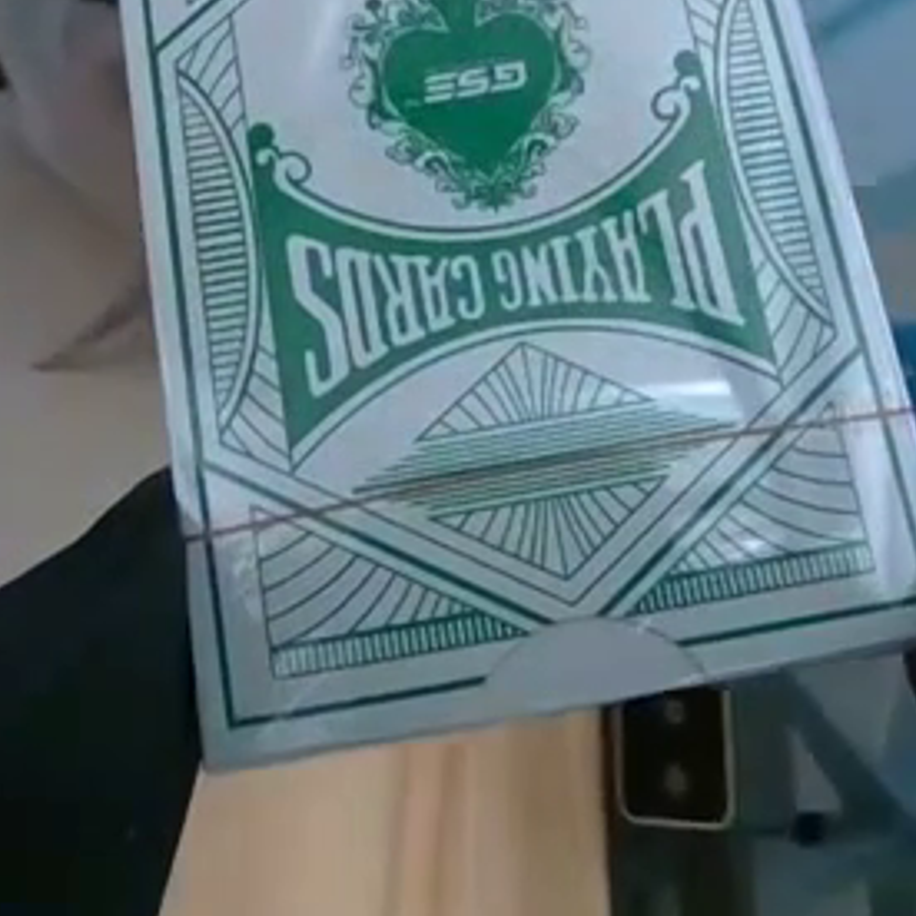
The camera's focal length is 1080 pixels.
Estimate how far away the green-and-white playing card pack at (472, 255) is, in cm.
9.9
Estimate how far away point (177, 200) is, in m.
0.10
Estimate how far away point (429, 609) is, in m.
0.09
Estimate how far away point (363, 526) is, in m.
0.09
